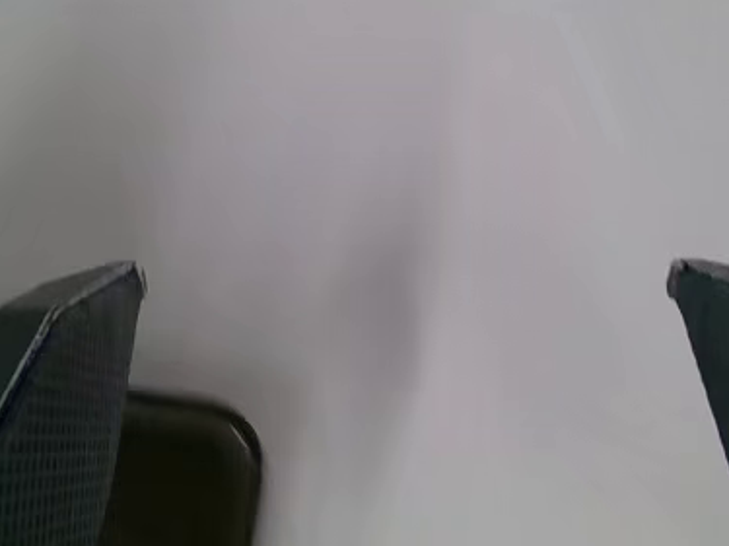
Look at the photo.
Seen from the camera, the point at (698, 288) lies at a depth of 9.9 centimeters.
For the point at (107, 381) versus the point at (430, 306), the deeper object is the point at (430, 306).
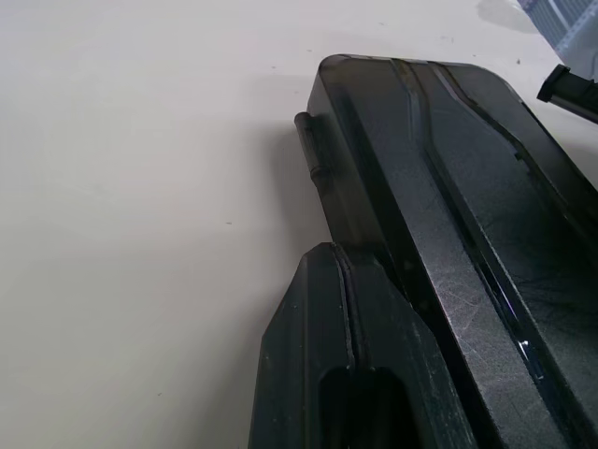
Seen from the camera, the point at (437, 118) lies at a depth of 11.4 centimeters.
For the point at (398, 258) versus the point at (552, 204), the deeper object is the point at (552, 204).
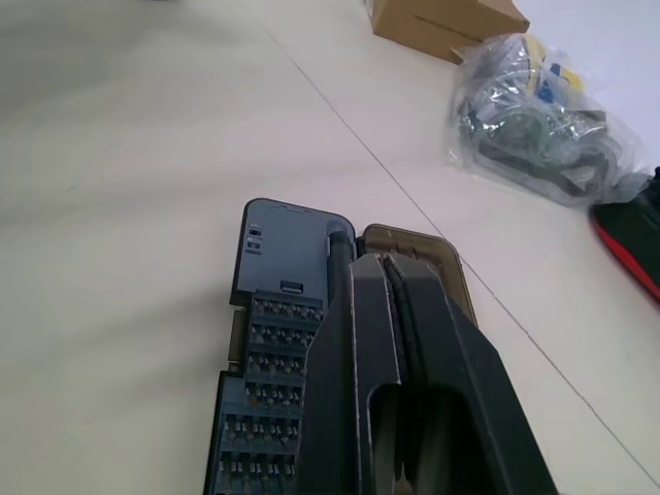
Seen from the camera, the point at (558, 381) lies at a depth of 29.9 centimeters.
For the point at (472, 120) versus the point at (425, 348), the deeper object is the point at (472, 120).
